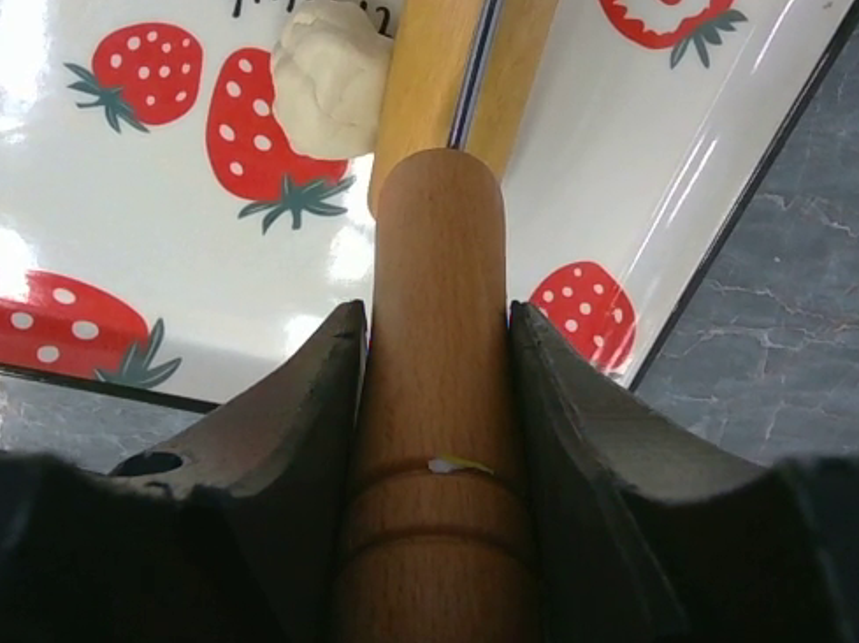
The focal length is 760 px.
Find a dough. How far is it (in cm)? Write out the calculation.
Position in the image: (332, 53)
Edges: (313, 157), (340, 3)
Apparent span = sqrt((340 - 313)^2 + (157 - 3)^2) = 156 px
Real span ≈ 4.8 cm
Distance = focal length * real span / apparent span = 760 * 4.8 / 156 = 23.4 cm
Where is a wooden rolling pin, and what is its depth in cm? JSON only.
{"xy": [436, 575], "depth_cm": 9.4}
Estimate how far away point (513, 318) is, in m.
0.132
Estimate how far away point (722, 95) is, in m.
0.256
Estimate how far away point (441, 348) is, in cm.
12.3
